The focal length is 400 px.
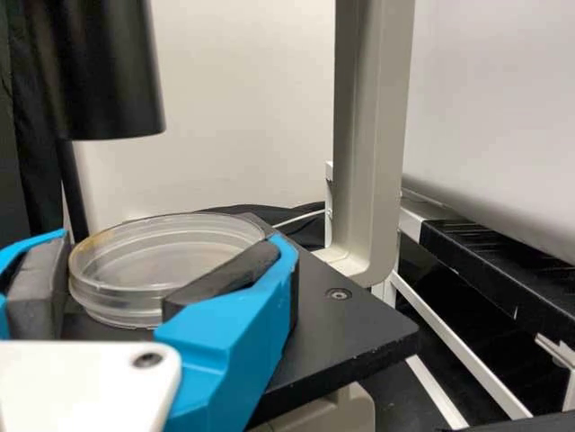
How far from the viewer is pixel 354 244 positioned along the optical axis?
0.234m

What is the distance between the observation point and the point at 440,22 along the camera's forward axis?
29.7 centimetres

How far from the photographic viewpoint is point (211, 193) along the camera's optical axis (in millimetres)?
918

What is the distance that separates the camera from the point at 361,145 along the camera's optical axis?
21.1cm

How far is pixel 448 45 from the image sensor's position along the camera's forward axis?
0.290 meters

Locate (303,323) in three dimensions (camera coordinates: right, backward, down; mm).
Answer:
(8, -162, 44)

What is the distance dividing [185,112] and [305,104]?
26.0 cm

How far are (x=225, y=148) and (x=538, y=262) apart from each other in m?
0.719

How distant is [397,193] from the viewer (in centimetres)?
21.5

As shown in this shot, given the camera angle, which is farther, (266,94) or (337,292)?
(266,94)

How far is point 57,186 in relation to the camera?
822 millimetres

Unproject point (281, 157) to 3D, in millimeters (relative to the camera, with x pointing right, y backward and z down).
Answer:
(-6, -922, -126)

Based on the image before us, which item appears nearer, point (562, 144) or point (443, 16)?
point (562, 144)

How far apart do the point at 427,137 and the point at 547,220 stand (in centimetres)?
12.6

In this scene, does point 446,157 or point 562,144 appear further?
point 446,157

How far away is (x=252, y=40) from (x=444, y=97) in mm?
622

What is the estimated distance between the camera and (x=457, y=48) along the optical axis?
0.282 metres

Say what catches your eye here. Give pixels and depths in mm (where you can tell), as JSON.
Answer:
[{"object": "dish", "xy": [136, 261]}, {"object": "stage", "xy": [359, 334], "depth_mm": 154}]
